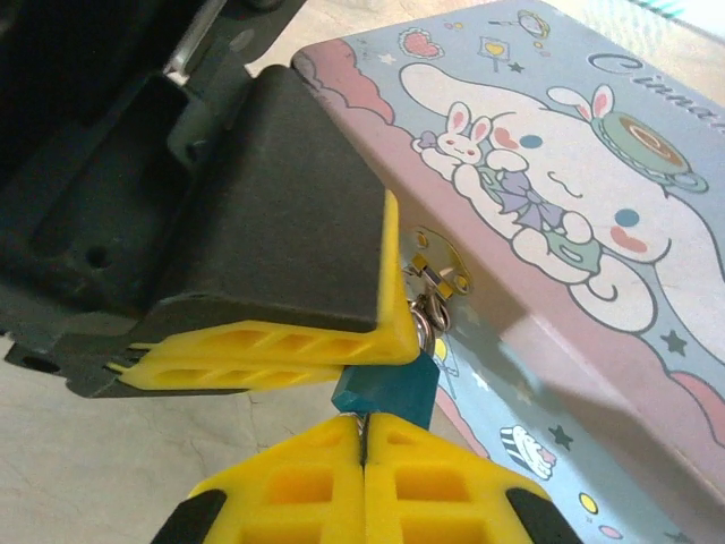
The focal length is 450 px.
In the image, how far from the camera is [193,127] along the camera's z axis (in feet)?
0.233

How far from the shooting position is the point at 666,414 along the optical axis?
0.284 ft

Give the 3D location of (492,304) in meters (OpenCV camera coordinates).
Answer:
(0.032, 0.007, 0.107)

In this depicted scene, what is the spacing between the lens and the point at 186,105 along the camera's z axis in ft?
0.234

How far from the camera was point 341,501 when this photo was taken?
0.203 ft

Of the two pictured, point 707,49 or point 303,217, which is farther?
point 707,49

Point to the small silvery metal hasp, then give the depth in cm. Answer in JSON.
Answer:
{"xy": [436, 266], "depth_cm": 11.9}

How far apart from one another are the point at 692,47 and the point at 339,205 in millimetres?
440

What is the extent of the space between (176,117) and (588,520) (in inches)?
5.23

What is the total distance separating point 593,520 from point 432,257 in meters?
0.079

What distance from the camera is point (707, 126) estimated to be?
149 millimetres

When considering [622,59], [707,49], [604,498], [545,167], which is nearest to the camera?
[604,498]

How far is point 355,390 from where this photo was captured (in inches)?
3.81

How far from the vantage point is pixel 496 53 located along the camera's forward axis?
16.1cm

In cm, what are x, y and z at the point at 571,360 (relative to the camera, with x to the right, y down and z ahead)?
(4.5, 1.8, 9.3)

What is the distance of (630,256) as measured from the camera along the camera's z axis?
0.110m

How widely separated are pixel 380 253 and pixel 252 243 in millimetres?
30

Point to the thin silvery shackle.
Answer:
(425, 328)

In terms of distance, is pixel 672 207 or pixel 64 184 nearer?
pixel 64 184
